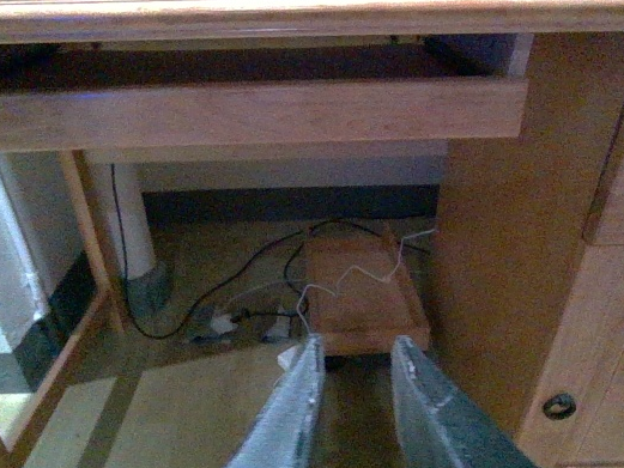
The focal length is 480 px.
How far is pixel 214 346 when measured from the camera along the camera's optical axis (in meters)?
1.139

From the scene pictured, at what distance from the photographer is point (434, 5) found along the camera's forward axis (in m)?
0.344

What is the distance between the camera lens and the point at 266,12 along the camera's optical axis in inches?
13.64

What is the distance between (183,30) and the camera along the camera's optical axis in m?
0.352

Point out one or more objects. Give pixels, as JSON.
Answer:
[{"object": "wooden board", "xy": [362, 296]}]

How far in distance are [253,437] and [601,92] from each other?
1.594 ft

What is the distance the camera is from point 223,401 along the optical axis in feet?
3.250

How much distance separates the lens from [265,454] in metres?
0.066

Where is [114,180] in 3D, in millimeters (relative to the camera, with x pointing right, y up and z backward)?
(-441, 120, -1067)

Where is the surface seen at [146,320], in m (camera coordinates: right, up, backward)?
(-0.428, -0.224, -1.229)

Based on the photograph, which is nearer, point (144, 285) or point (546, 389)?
point (546, 389)

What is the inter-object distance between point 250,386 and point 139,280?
16.38 inches

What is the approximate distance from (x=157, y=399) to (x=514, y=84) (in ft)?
3.018

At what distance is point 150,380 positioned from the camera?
3.432 feet

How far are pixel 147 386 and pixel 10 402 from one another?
0.890ft

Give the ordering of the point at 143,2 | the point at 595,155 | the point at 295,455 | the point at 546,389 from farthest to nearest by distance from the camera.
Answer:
the point at 546,389 > the point at 595,155 > the point at 143,2 > the point at 295,455

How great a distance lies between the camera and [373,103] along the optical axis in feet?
1.229

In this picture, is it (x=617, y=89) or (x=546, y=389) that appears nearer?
(x=617, y=89)
